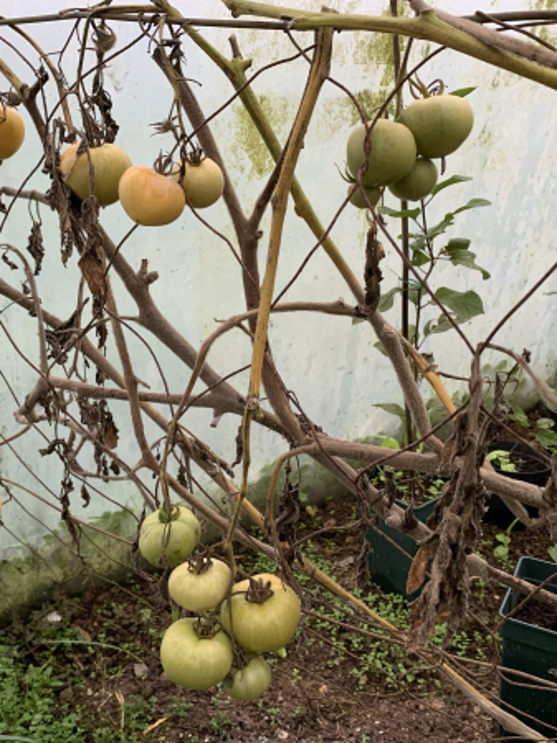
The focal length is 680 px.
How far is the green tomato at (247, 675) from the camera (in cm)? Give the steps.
Endpoints: (225, 680), (271, 680)
Actual size ≈ 5.0 cm
Size in pixels = 271 − 225 = 46 px
Depth = focal length × actual size ÷ size in pixels = 680 × 5.0 ÷ 46 = 73.9 cm
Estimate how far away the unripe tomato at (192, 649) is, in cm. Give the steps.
Endpoints: (159, 654), (233, 654)
Actual size ≈ 7.5 cm
Size in pixels = 233 − 159 = 74 px
Depth = focal length × actual size ÷ size in pixels = 680 × 7.5 ÷ 74 = 68.9 cm
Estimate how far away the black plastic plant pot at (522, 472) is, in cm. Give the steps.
Endpoints: (505, 439), (505, 528)
Actual size ≈ 32.5 cm
Size in pixels = 528 − 439 = 89 px
Depth = focal length × actual size ÷ size in pixels = 680 × 32.5 ÷ 89 = 248.3 cm
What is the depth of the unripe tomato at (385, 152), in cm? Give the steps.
Endpoints: (346, 152), (416, 152)
Actual size ≈ 7.2 cm
Size in pixels = 416 − 346 = 70 px
Depth = focal length × actual size ÷ size in pixels = 680 × 7.2 ÷ 70 = 69.9 cm
